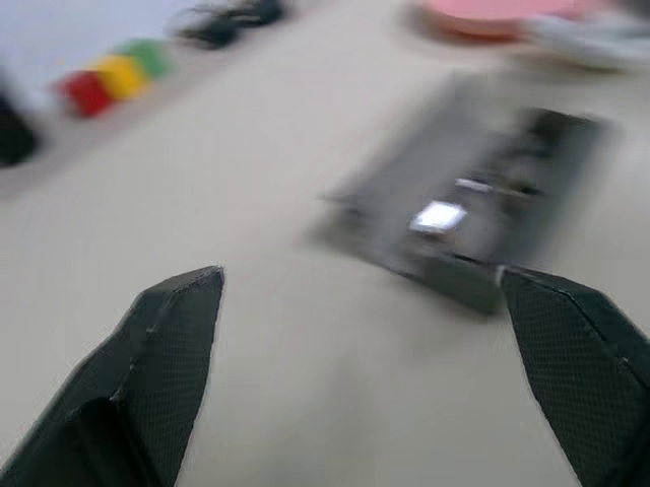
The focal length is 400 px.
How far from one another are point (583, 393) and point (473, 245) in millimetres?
180

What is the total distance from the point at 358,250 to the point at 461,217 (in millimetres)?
70

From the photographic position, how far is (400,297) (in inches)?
8.92

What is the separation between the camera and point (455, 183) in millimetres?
280

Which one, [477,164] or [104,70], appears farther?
[104,70]

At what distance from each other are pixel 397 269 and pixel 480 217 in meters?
0.066

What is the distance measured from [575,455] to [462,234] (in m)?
0.187

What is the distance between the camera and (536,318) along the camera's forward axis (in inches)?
3.35

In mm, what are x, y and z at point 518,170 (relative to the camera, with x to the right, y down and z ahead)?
(129, -49, 267)

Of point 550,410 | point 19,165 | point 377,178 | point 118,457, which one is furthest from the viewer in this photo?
point 19,165

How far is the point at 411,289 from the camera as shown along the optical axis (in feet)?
0.752

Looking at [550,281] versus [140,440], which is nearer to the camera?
[140,440]

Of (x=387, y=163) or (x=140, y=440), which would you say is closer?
(x=140, y=440)

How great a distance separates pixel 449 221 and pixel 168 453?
22.3cm

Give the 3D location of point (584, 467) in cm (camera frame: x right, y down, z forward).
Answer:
(4.5, 3.9, 6.8)

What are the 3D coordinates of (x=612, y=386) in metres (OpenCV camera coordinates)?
(0.045, 0.022, 0.062)

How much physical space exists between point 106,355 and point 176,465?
0.080ft

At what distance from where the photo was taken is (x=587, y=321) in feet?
0.223

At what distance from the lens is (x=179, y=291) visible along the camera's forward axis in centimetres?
7.6

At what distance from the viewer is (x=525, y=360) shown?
0.090 meters

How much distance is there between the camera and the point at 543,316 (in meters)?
0.082

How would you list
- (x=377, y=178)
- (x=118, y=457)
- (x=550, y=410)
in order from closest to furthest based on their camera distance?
1. (x=118, y=457)
2. (x=550, y=410)
3. (x=377, y=178)

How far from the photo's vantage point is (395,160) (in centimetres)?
26.0
